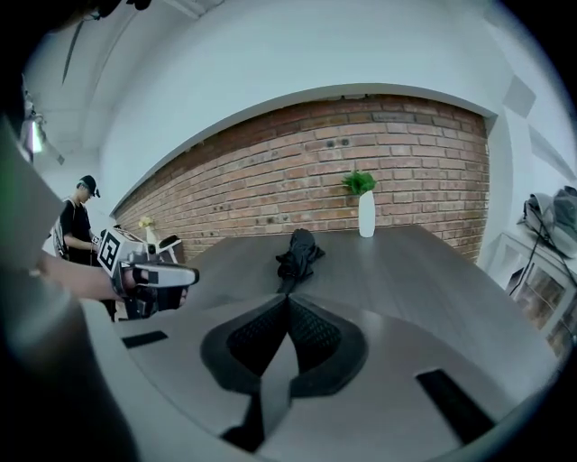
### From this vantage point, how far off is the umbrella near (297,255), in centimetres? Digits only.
40.6

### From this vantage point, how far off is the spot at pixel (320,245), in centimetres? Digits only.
58.9

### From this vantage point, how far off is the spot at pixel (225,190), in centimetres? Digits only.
82.2

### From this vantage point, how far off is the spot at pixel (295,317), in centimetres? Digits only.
7.4

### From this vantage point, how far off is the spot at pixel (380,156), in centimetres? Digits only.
55.4

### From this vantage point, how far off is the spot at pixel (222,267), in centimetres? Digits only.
53.6

